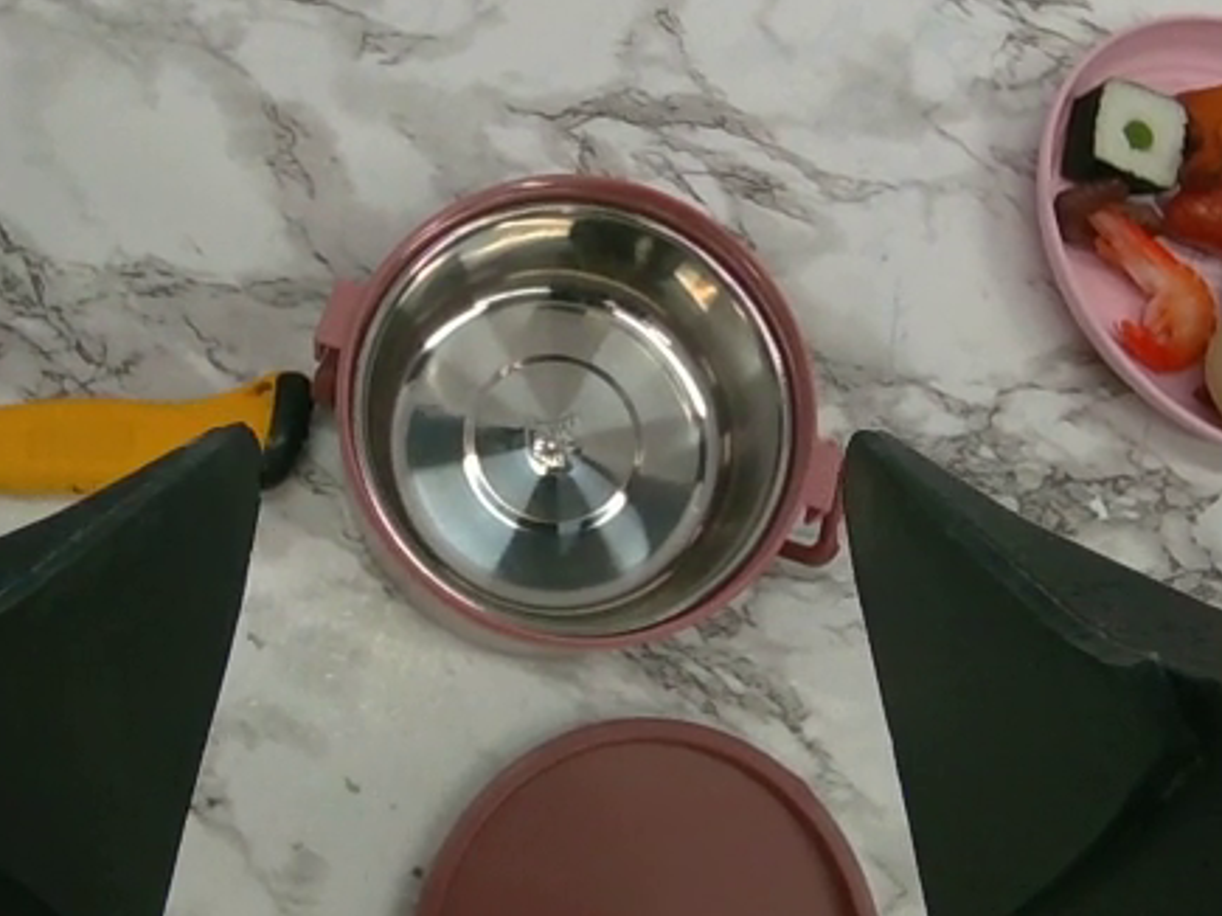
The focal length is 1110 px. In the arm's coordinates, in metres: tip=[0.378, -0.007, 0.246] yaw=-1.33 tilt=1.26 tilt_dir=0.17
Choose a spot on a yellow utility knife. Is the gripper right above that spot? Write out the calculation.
Yellow utility knife: pixel (63, 445)
Spot straight below the gripper: (446, 609)
Error right in the image ~ -0.118 m
Error up in the image ~ 0.051 m
Image right, in the arm's axes = (cos(yaw), sin(yaw)) = (cos(-1.33), sin(-1.33)) = (0.238, -0.971)
Image up, in the arm's axes = (-sin(yaw), cos(yaw)) = (0.971, 0.238)
Move = error right * image right + error up * image up = -0.118 * (0.238, -0.971) + 0.051 * (0.971, 0.238) = (0.021, 0.127) m
New position = tip + move = (0.378, -0.007) + (0.021, 0.127) = (0.399, 0.120) m
Length of the move = sqrt(0.021**2 + 0.127**2) = 0.129 m
Lined up (within 0.02 m)? 0.129 >= 0.02, so no
